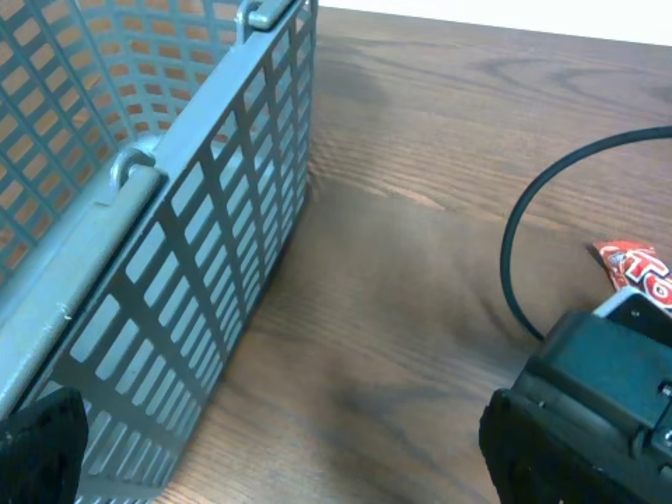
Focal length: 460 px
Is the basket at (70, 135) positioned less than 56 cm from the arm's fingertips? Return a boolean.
True
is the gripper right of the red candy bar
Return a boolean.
False
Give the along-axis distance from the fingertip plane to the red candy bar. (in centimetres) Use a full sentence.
To be level with the red candy bar, the gripper must still advance 27.4 cm.
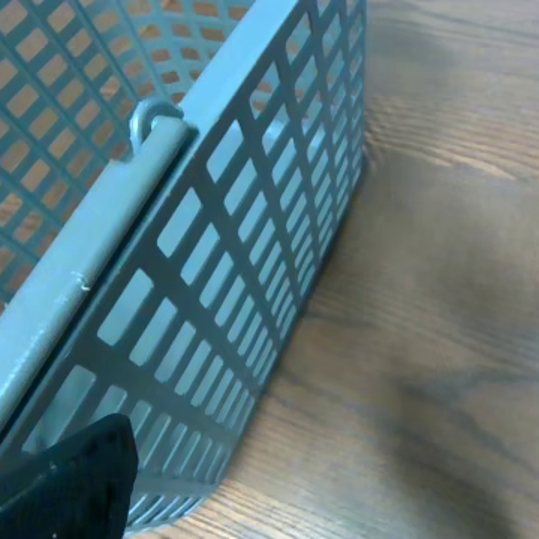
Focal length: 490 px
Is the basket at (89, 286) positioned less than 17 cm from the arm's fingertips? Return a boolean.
True
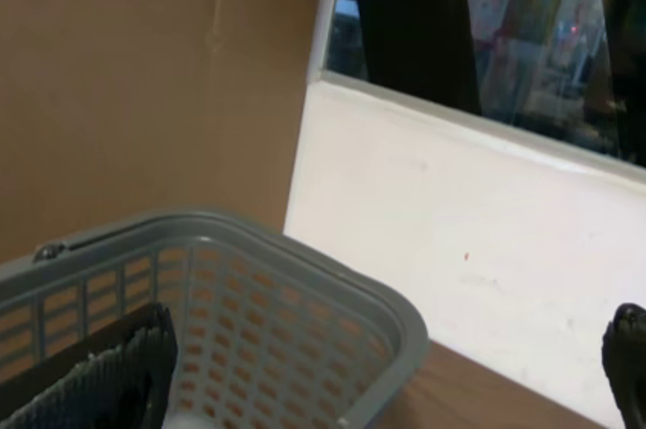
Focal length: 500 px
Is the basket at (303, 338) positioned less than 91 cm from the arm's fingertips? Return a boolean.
True
